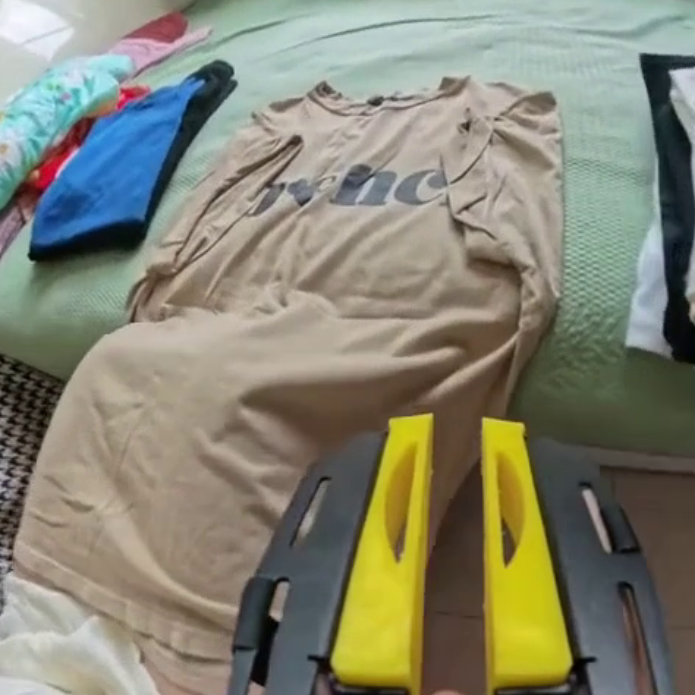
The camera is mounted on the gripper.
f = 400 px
* **measured depth of the spot at (484, 184):** 399 mm
* **the spot at (252, 283) depth from viewpoint:** 427 mm
* **the spot at (311, 107) camera depth:** 587 mm
